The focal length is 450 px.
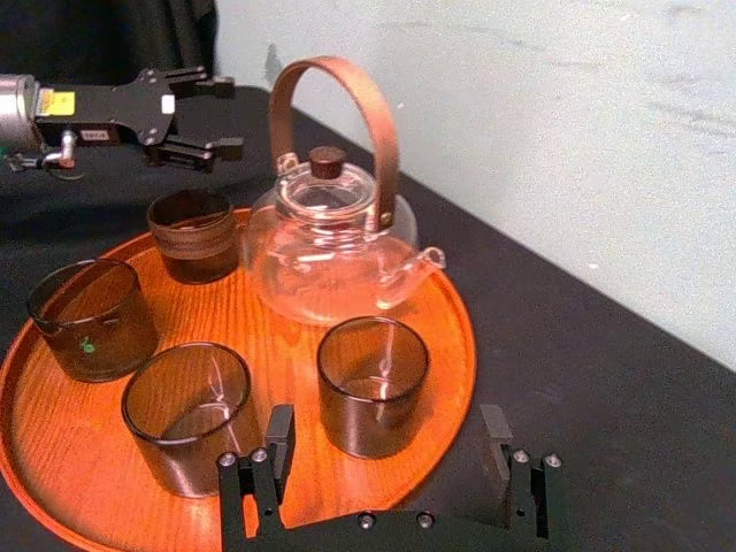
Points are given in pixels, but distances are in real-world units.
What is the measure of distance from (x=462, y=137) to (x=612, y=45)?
7.02 inches

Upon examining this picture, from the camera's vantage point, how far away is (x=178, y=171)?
0.568m

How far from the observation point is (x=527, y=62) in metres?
0.402

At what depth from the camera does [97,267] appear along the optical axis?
1.047 feet

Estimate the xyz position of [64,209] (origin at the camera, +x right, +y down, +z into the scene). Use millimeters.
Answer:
(-333, -80, 488)

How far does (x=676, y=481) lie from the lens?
0.895ft

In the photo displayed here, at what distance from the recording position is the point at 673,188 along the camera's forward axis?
0.340 m

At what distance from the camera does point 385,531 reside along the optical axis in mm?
124

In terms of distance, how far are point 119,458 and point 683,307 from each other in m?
0.424

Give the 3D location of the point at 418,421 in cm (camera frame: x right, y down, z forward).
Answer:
(3.1, 9.0, 29.4)

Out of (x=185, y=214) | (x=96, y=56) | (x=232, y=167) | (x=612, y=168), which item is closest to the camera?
(x=612, y=168)

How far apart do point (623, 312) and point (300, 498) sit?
0.309 metres

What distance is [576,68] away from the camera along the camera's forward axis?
1.203ft

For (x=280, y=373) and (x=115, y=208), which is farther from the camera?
(x=115, y=208)

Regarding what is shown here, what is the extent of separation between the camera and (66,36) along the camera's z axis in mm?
818

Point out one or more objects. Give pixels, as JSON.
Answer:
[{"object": "glass", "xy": [370, 386]}]

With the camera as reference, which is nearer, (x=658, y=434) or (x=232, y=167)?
(x=658, y=434)

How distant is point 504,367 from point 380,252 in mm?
127
